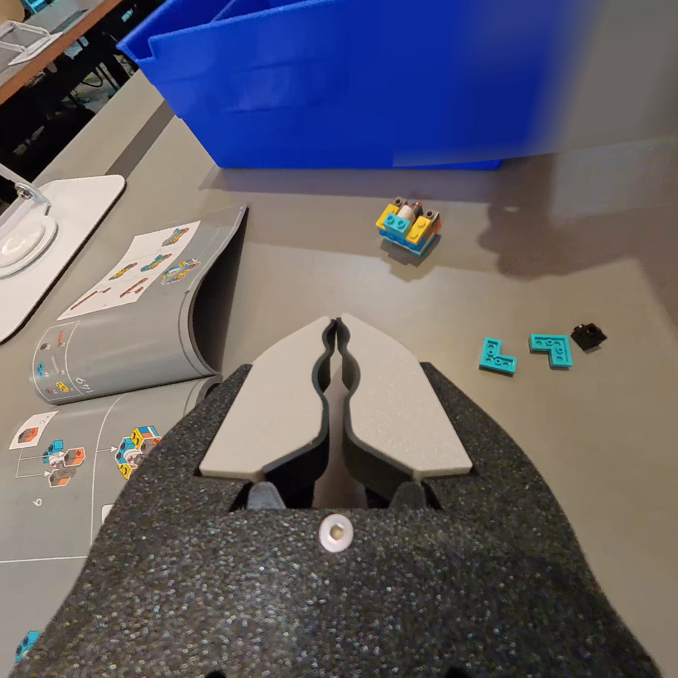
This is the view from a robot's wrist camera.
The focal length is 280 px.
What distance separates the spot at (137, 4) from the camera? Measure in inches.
around 62.4 inches
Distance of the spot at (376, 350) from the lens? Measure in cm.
around 10.2 centimetres
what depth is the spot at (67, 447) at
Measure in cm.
around 16.2 centimetres
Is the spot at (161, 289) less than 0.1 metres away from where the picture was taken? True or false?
false
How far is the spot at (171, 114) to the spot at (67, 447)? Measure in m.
around 0.440 metres
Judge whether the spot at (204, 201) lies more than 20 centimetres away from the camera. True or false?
true
